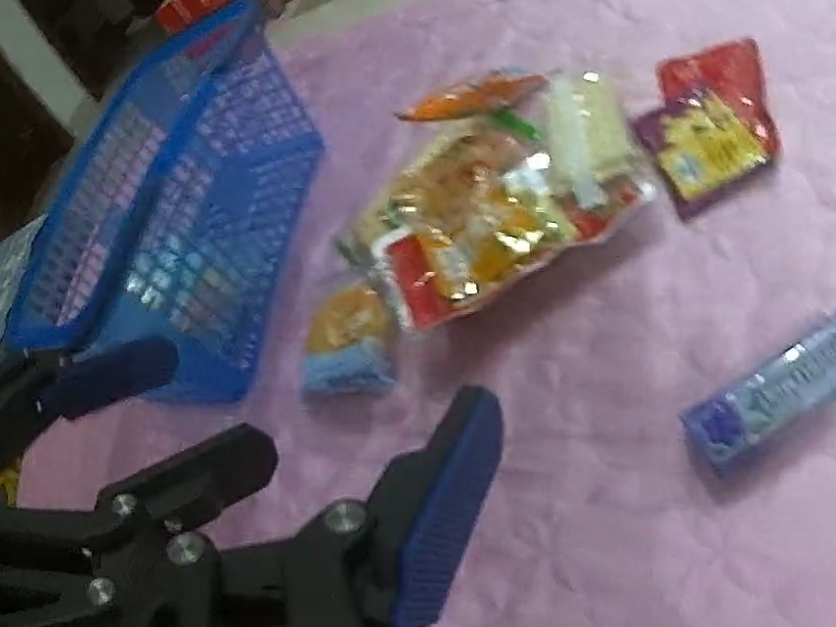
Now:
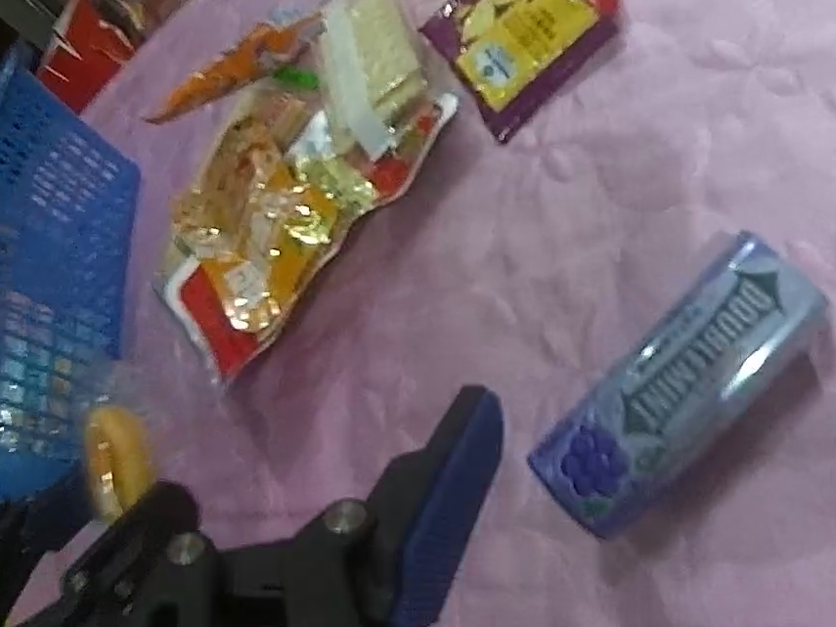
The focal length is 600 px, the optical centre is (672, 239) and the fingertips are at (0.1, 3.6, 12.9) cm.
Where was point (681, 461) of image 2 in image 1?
[776, 435]
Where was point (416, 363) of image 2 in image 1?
[593, 351]
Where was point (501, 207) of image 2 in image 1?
[675, 265]
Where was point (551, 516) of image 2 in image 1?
[675, 463]
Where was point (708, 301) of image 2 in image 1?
[811, 346]
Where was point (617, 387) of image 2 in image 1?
[745, 384]
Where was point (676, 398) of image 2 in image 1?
[783, 396]
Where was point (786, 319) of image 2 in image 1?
out of view
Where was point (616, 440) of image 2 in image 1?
[741, 414]
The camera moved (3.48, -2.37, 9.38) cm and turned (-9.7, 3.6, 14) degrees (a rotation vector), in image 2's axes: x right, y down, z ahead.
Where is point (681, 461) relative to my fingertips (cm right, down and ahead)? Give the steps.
Match in image 1: (776, 435)
Lens distortion: small
Without the rotation = (776, 435) rotated by (9.7, -3.6, -14) degrees = (765, 302)
Shift in y = 302 - 461 = -159 px
Pixels from centre = 302 - 239 = 63 px
Depth = (focal length · move down - pixels from centre · move ahead) / shift = (600 · (-2.37) - 63 · 9.38) / (-159) = (-1422 - 590.94) / (-159) = -2012.94 / (-159) = 12.7 cm
Right of the camera ≈ 0.2 cm
Down from the camera ≈ 4.9 cm
From the fingertips = (right, down, depth) - fingertips = (0.2, 4.9, 12.7) - (0.1, 3.6, 12.9) = (0.1, 1.3, -0.2) cm
Between the fingers? maybe
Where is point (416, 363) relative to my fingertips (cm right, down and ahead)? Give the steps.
Match in image 1: (593, 351)
Lens distortion: too large to triangulate
Estimated depth ≈ 16.8 cm
Right of the camera ≈ -7.8 cm
Down from the camera ≈ 3.8 cm
From the fingertips = (right, down, depth) - fingertips = (-7.8, 3.8, 16.8) - (0.1, 3.6, 12.9) = (-7.9, 0.2, 3.9) cm
Between the fingers? no
